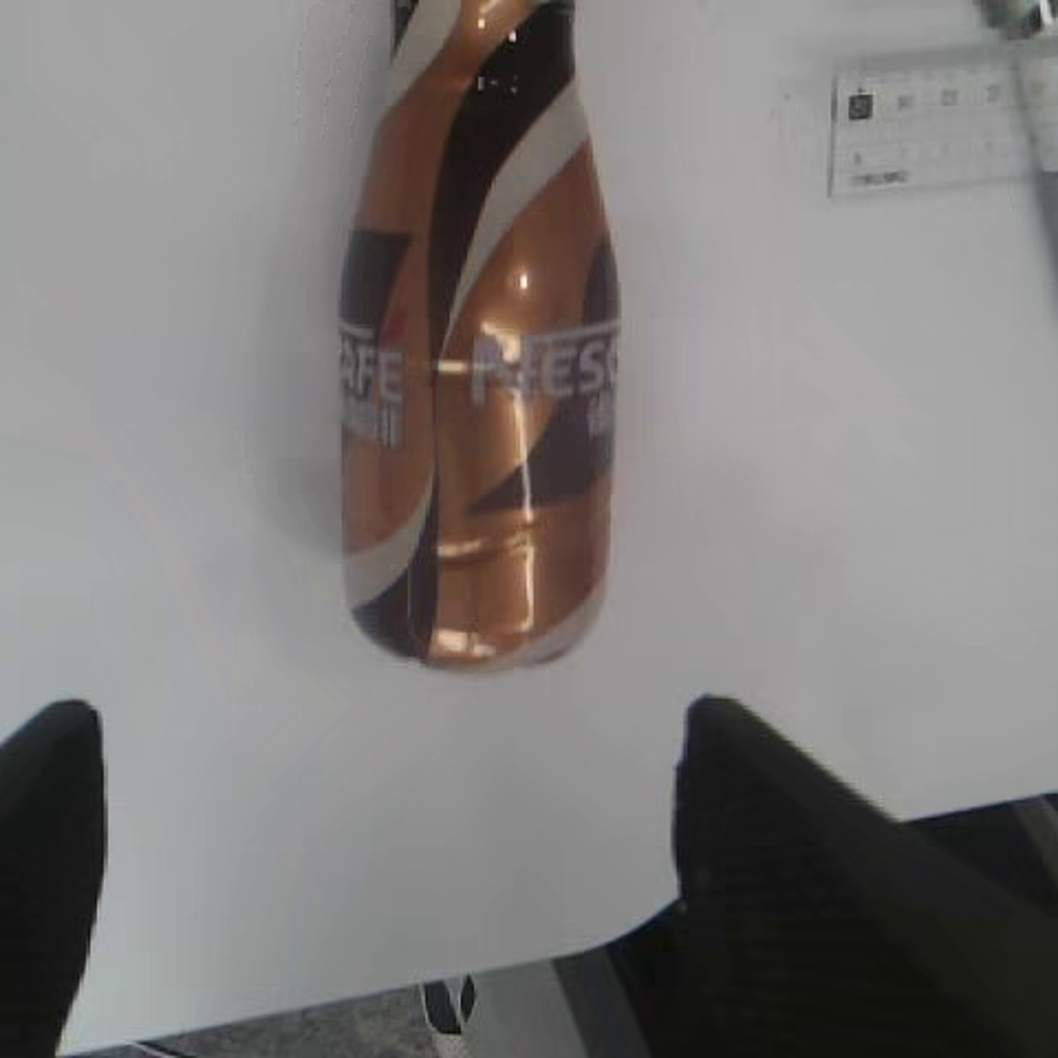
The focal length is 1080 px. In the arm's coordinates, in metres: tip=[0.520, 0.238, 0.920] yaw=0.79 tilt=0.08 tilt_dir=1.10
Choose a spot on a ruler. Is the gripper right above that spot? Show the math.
Ruler: pixel (962, 115)
Spot straight below the gripper: (349, 475)
Offset right in the picture ≈ 0.139 m
Offset up in the picture ≈ 0.069 m
Picture right, in the arm's axes = (cos(yaw), sin(yaw)) = (cos(0.79), sin(0.79)) = (0.704, 0.710)
Picture up, in the arm's axes = (-sin(yaw), cos(yaw)) = (-0.710, 0.704)
Move = offset right × picture right + offset up × picture up = 0.139 × (0.704, 0.710) + 0.069 × (-0.710, 0.704) = (0.049, 0.147) m
Target = tip + move = (0.520, 0.238) + (0.049, 0.147) = (0.569, 0.385) m
Distance to move = √(0.049² + 0.147²) = 0.155 m
Lined up (within 0.02 m)? 0.155 ≥ 0.02, so no
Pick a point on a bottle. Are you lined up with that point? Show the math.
Bottle: pixel (477, 314)
Spot straight below the gripper: (349, 475)
Offset right in the picture ≈ 0.023 m
Offset up in the picture ≈ 0.035 m
Picture right, in the arm's axes = (cos(yaw), sin(yaw)) = (cos(0.79), sin(0.79)) = (0.704, 0.710)
Picture up, in the arm's axes = (-sin(yaw), cos(yaw)) = (-0.710, 0.704)
Move = offset right × picture right + offset up × picture up = 0.023 × (0.704, 0.710) + 0.035 × (-0.710, 0.704) = (-0.009, 0.041) m
Target = tip + move = (0.520, 0.238) + (-0.009, 0.041) = (0.511, 0.279) m
Distance to move = √((-0.009)² + 0.041²) = 0.042 m
Lined up (within 0.02 m)? 0.042 ≥ 0.02, so no
